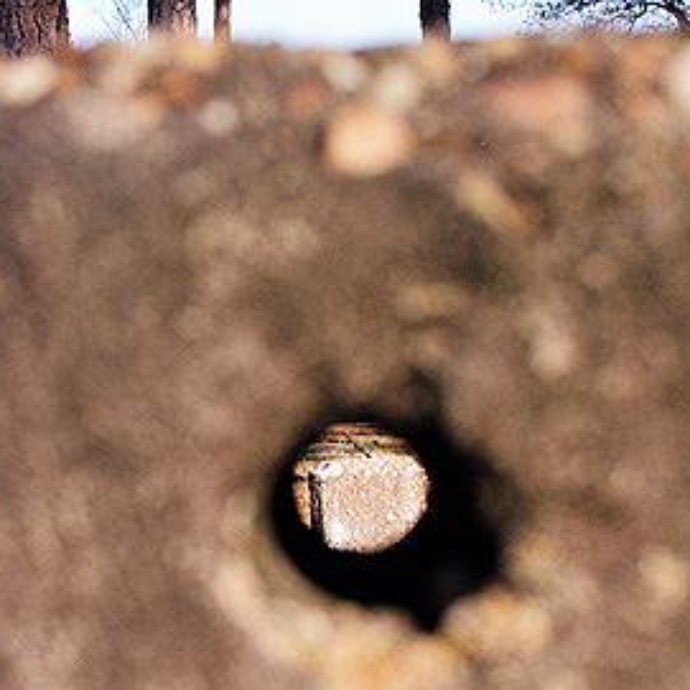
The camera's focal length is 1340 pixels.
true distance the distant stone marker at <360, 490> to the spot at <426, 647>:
1.120 m
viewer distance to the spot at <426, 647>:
0.558 m
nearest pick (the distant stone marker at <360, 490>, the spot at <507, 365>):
the spot at <507, 365>
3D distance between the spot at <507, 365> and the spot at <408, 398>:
0.043 m
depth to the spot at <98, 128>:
0.552 m
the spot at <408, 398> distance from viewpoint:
0.552 m
